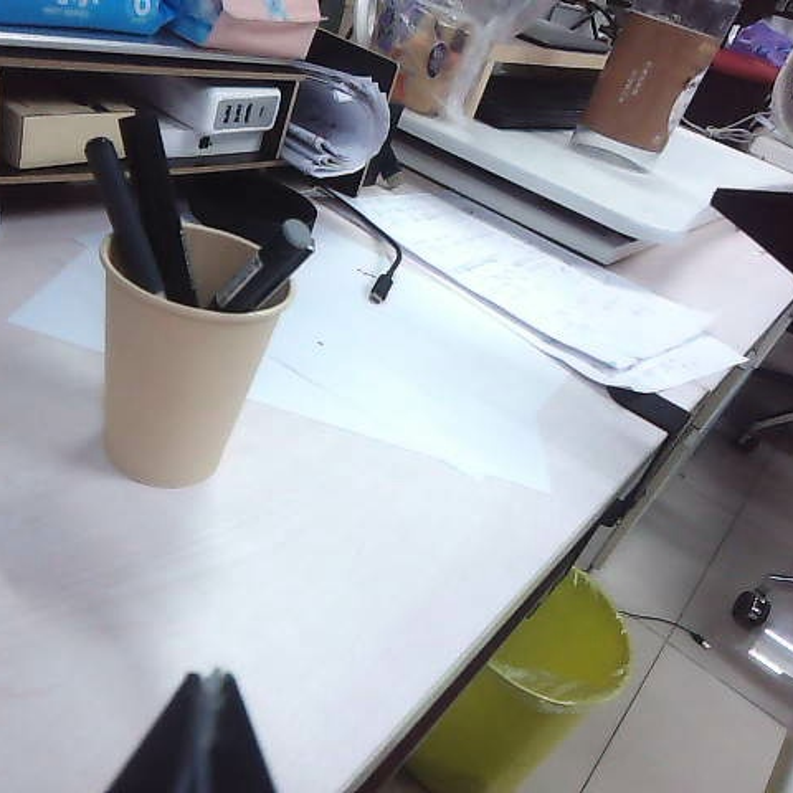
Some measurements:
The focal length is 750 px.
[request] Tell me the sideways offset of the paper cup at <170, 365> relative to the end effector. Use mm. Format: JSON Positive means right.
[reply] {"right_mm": -35}
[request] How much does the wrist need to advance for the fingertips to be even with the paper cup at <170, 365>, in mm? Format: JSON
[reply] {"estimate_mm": 181}
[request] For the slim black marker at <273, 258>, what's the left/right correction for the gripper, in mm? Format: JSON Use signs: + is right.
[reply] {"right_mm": 3}
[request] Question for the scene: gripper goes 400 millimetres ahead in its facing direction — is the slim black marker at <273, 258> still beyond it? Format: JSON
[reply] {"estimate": false}
